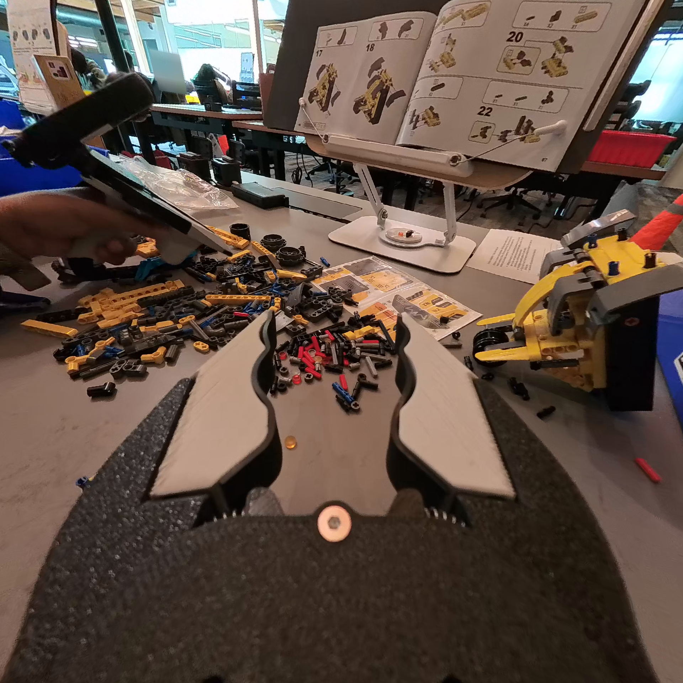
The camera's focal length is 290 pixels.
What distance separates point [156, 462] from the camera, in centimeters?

Approx. 7 cm.

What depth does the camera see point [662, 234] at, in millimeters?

Approx. 2026 mm.

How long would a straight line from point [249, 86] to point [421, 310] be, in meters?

Approx. 3.63 m.

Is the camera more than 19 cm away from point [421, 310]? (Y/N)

Y.

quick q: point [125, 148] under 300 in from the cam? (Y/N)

Y.

